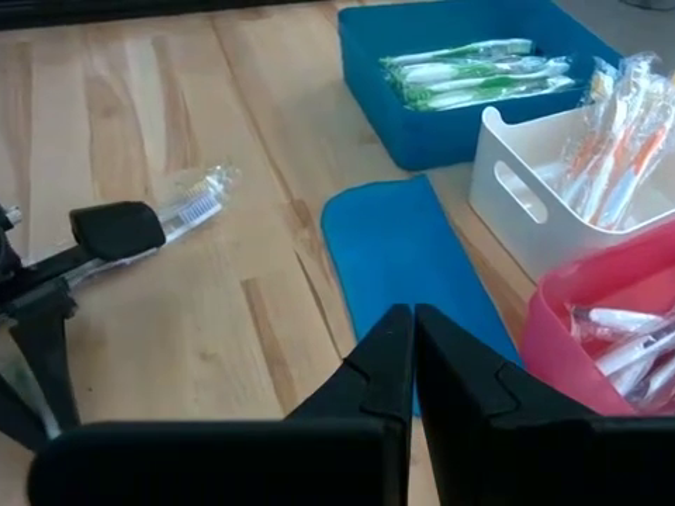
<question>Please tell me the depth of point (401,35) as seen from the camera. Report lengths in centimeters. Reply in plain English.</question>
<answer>About 48.5 centimeters from the camera.</answer>
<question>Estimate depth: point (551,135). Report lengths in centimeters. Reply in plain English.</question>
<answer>Looks like 37.9 centimeters.</answer>
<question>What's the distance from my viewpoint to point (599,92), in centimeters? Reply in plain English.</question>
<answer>That's 36.9 centimeters.</answer>
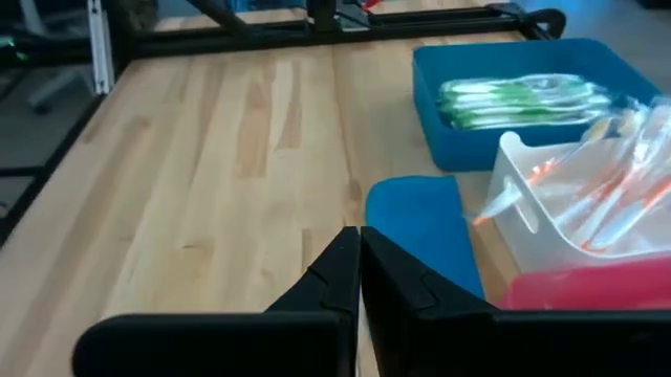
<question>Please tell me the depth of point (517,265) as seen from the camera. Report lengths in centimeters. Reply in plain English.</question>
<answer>About 31.3 centimeters from the camera.</answer>
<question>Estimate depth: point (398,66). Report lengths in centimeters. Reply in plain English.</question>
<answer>Looks like 56.7 centimeters.</answer>
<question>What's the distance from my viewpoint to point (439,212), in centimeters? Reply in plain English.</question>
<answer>That's 35.8 centimeters.</answer>
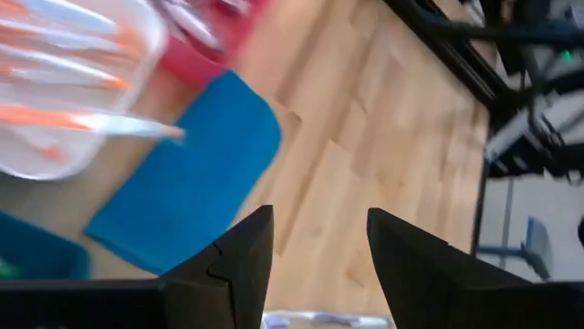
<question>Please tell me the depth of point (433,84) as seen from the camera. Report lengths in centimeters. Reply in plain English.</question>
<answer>About 51.1 centimeters from the camera.</answer>
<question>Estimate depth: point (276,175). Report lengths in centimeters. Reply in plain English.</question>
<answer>Looks like 32.9 centimeters.</answer>
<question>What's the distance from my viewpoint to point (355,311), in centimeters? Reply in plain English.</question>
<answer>That's 35.0 centimeters.</answer>
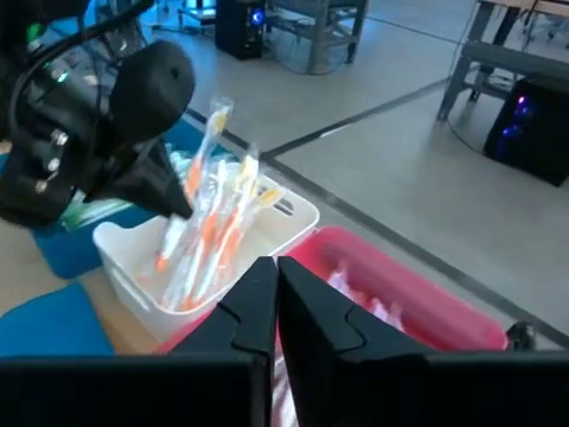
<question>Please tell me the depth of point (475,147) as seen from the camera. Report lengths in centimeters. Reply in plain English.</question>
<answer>About 260.3 centimeters from the camera.</answer>
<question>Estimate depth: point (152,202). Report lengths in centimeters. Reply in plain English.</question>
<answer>Looks like 30.0 centimeters.</answer>
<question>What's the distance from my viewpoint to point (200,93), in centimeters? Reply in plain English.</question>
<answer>That's 281.1 centimeters.</answer>
